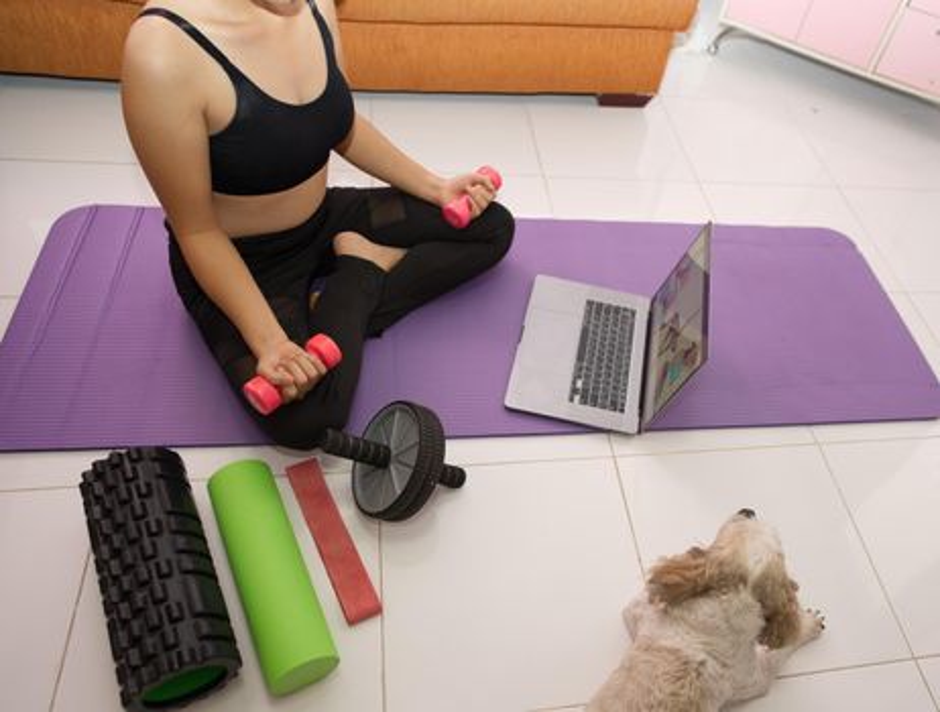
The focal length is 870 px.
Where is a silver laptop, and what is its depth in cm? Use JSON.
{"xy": [613, 346], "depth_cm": 144.7}
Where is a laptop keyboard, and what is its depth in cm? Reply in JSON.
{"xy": [603, 357], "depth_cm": 142.7}
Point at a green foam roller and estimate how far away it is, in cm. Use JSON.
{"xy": [271, 578], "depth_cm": 110.7}
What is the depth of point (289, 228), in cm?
128.3
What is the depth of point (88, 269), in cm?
146.7
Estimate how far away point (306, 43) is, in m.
1.137
